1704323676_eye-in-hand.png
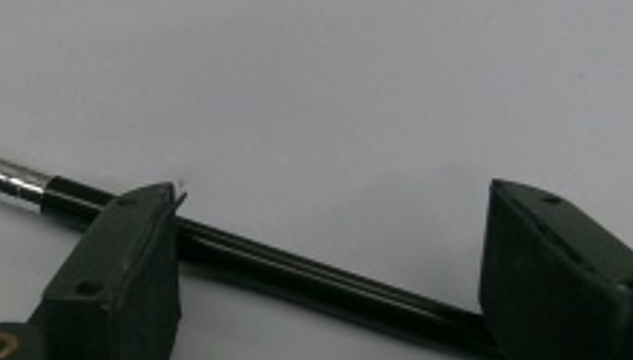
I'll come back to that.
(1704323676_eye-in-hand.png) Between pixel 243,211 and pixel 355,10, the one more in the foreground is pixel 243,211.
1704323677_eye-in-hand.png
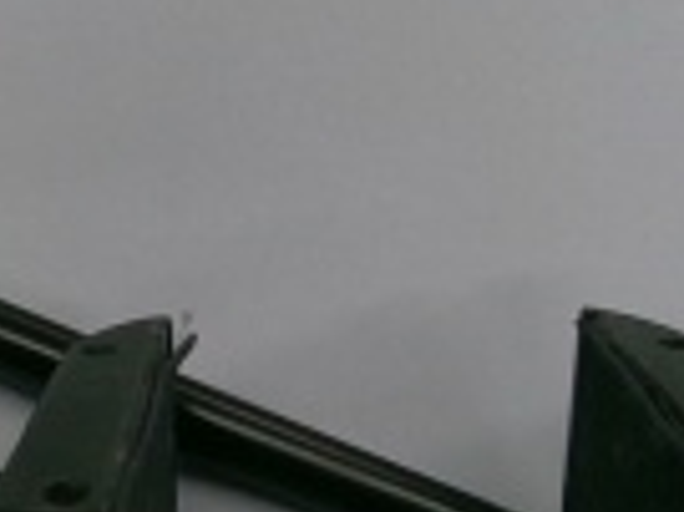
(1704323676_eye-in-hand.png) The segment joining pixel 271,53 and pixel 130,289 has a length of 78 millimetres.
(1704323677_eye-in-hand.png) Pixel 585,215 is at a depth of 134 millimetres.
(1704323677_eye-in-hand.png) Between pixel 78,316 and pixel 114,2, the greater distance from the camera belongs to pixel 114,2.
